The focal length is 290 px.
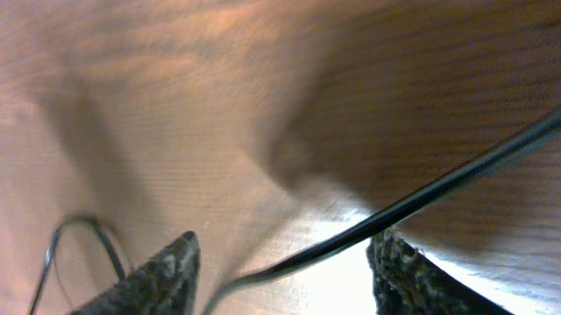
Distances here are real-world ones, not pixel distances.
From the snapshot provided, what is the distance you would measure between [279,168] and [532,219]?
0.288 ft

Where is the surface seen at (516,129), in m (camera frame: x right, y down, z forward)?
(0.071, -0.008, 0.084)

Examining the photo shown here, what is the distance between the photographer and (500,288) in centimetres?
9.2

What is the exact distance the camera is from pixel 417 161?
0.323 ft

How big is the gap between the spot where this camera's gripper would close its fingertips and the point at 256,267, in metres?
0.05

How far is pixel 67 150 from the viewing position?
219 mm

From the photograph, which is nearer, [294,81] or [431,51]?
[431,51]

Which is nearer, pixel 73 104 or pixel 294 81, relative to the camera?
pixel 294 81

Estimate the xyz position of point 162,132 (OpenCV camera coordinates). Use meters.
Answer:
(-0.065, -0.013, 0.161)

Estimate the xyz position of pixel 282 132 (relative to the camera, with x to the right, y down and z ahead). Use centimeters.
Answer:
(0.2, -1.0, 12.3)

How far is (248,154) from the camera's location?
0.13 meters

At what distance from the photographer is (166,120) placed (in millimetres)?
158

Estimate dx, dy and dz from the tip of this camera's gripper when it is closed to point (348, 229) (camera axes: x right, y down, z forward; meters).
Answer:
(0.029, -0.005, 0.020)

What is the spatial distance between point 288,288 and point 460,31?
0.12m

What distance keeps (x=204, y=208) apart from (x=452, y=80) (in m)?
0.13

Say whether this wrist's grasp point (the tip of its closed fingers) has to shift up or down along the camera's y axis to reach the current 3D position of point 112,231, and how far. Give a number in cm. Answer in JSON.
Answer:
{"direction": "down", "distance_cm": 2.0}

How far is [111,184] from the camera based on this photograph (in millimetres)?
196

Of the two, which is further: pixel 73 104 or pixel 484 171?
pixel 73 104

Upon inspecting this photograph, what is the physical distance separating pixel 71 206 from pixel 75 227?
0.02 meters

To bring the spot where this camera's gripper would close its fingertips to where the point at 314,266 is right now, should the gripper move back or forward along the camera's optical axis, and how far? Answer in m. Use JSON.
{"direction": "forward", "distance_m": 0.031}

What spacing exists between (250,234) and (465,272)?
90mm

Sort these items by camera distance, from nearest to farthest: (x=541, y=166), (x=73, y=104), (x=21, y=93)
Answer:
(x=541, y=166) < (x=73, y=104) < (x=21, y=93)

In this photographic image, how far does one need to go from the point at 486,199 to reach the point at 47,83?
284mm

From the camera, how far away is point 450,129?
0.09 m

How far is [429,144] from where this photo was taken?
0.313 ft

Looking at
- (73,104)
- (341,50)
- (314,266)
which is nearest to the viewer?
(341,50)

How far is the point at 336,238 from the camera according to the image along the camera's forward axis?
0.388 feet
